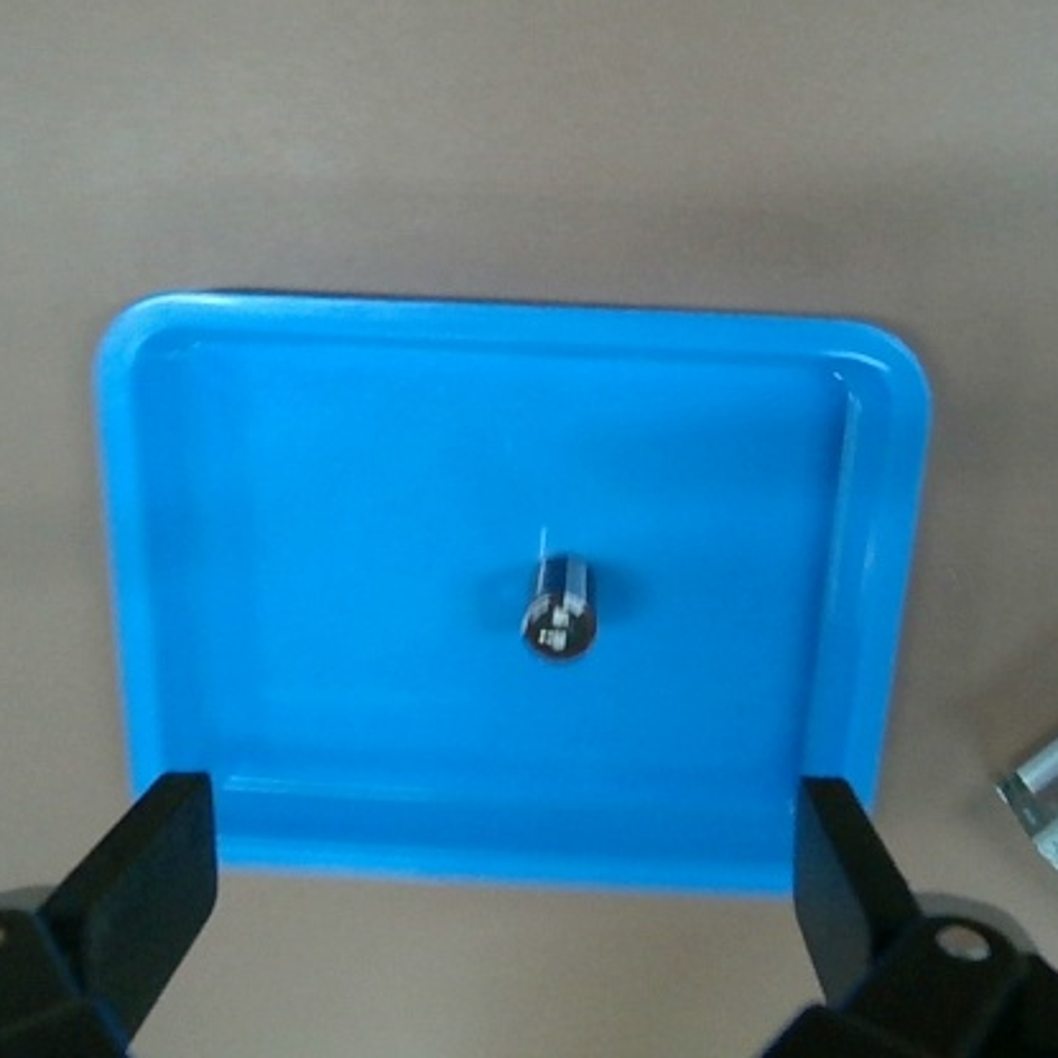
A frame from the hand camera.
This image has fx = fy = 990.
Width of the capacitor near (559, 608) greater than 0.05 m? (Y/N)
N

will need to grip the blue tray near (256, 574), how wide is it
Roughly is fine.
I'd say 0.34 m.

Estimate, in the real 3D scene, the distance from the capacitor near (559, 608) to the blue tray near (256, 574). Roughly is fine.
Looks like 0.15 m.

